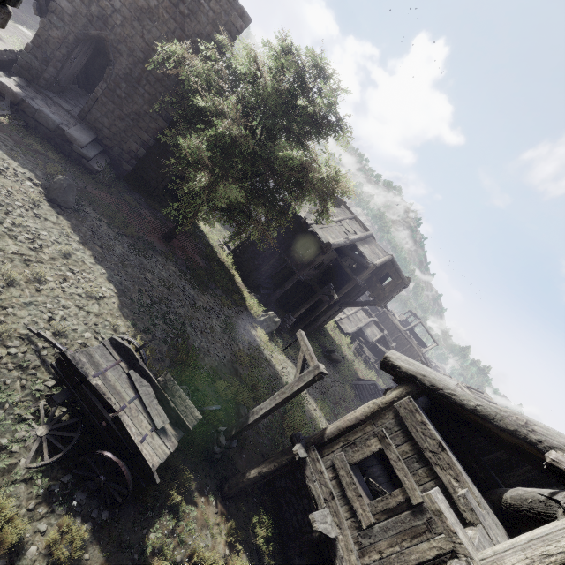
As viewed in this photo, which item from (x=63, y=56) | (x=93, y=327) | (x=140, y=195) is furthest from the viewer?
(x=140, y=195)

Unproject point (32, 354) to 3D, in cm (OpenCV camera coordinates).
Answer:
(-543, 156, 613)

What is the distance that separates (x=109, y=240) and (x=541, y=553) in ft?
44.5

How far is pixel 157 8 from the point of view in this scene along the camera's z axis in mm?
13117

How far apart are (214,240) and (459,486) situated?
21.7m

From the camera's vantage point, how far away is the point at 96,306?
853 centimetres

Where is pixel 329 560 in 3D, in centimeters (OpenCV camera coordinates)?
(165, 967, 984)

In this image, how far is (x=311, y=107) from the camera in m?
10.0

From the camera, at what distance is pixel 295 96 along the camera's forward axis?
10508 millimetres

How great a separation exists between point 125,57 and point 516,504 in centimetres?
2055

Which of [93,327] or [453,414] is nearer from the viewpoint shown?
[453,414]

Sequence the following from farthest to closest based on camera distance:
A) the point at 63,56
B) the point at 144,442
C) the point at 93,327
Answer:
the point at 63,56 > the point at 93,327 > the point at 144,442

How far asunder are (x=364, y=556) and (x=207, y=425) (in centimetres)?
486

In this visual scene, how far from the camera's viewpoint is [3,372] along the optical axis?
18.0 ft

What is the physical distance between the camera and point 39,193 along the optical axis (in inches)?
393

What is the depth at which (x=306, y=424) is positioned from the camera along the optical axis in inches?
531

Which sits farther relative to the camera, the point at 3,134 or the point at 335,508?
the point at 3,134

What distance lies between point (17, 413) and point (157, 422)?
2.54 meters

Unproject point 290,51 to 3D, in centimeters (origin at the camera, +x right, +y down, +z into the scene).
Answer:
(28, -852, 1042)

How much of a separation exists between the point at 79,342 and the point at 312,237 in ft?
51.7

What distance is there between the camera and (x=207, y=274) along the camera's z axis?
17.1 metres

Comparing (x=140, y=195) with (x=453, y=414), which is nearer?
(x=453, y=414)

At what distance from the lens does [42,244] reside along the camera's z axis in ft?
27.6
